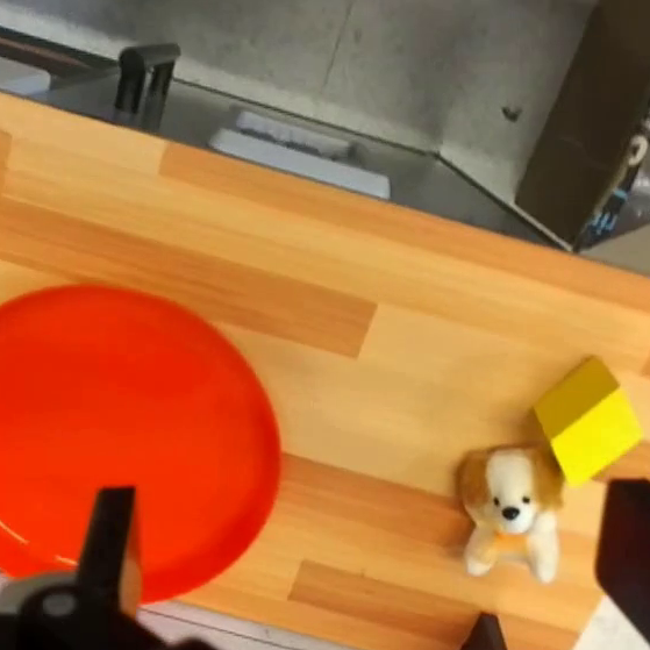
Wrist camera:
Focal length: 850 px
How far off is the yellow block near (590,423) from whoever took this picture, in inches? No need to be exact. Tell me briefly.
The yellow block near (590,423) appears at a camera distance of 16 inches.
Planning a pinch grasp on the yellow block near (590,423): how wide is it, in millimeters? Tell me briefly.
Side to side, the width of the yellow block near (590,423) is about 38 millimeters.
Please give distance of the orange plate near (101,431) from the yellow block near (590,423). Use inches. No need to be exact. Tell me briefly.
distance from the orange plate near (101,431) to the yellow block near (590,423) is roughly 10 inches
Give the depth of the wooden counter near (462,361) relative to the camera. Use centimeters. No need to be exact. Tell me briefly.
The z-distance from the camera to the wooden counter near (462,361) is 42 centimeters.
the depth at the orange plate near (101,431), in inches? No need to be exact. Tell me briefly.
Seen from the camera, the orange plate near (101,431) lies at a depth of 18 inches.
